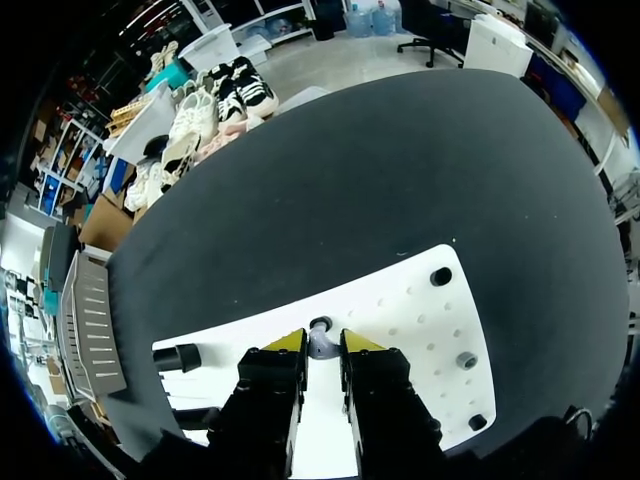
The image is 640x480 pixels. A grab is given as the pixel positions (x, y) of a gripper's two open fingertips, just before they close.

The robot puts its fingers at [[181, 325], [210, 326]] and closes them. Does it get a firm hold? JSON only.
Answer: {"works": false, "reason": "slips"}

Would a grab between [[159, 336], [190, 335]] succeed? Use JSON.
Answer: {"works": false, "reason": "finger_hits_object"}

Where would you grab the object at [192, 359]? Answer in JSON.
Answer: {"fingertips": [[198, 382], [205, 327]]}

